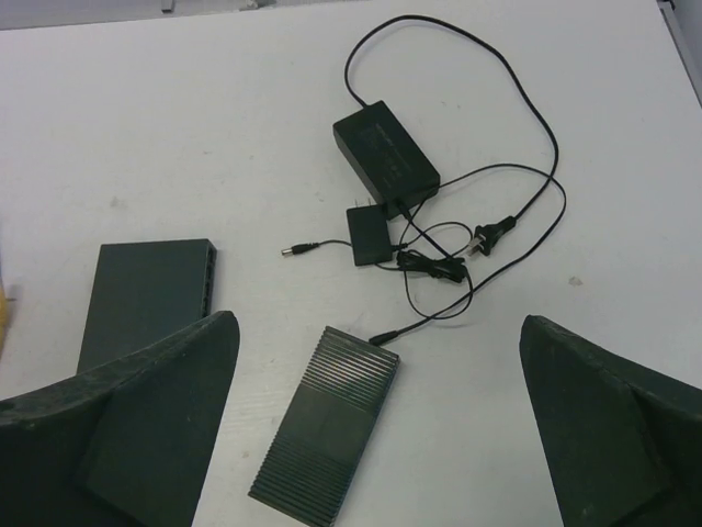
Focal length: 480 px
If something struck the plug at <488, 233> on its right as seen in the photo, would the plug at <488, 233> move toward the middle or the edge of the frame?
the middle
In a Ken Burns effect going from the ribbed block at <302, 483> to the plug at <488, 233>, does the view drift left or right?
right
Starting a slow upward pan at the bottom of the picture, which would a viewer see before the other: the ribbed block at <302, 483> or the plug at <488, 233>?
the ribbed block
